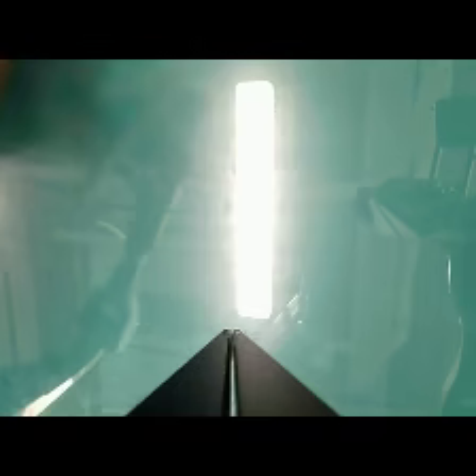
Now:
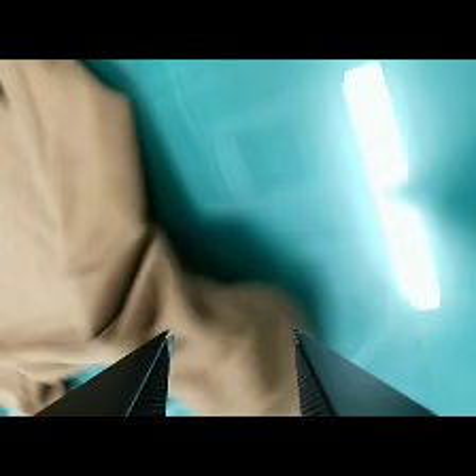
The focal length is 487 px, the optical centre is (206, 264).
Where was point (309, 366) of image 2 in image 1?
on the gripper
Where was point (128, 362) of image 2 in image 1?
on the gripper
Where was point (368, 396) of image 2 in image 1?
on the gripper
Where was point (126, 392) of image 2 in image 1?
on the gripper
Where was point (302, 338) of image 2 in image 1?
on the gripper
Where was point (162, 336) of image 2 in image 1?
on the gripper
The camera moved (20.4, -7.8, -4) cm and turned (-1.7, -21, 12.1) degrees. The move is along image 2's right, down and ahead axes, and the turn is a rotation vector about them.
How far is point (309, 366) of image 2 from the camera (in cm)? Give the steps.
Same point in image 1: it moves with the camera, so can't triangulate
Depth by eye ≈ 16.7 cm
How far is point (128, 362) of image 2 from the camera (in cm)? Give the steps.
Same point in image 1: it moves with the camera, so can't triangulate
Depth by eye ≈ 16.4 cm
